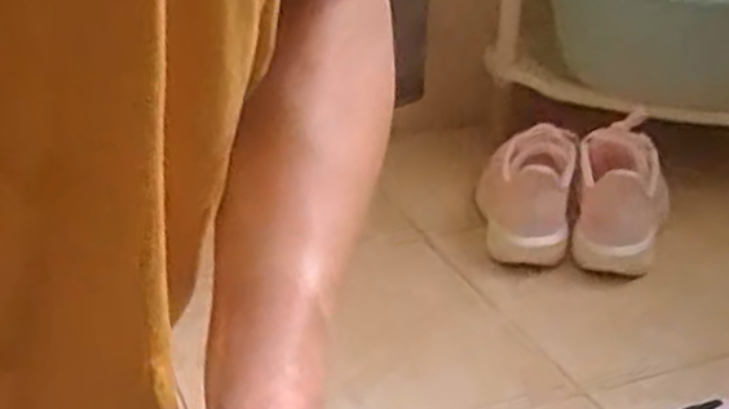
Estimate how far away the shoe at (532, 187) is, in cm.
93.2
